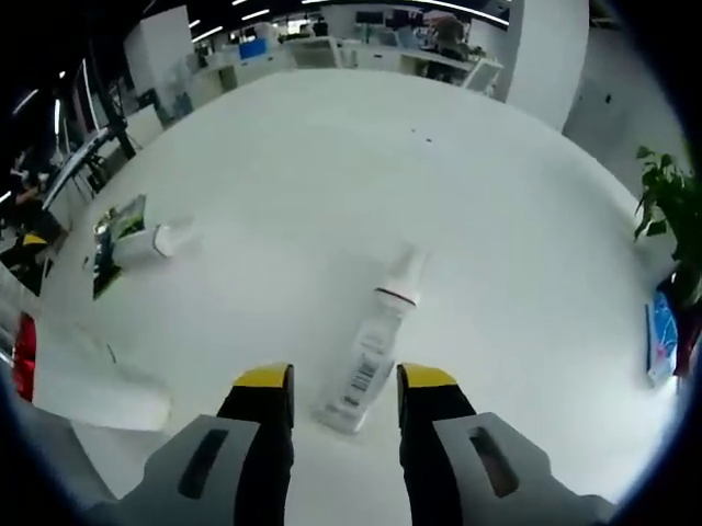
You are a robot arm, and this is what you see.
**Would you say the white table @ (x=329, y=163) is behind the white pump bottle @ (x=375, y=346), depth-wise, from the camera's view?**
Yes

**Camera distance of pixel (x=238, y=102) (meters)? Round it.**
0.47

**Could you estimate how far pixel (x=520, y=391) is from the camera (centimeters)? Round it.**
12

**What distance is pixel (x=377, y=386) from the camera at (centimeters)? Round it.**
11

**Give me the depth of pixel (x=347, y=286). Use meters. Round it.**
0.17

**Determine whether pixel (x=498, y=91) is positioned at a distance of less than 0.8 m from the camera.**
No

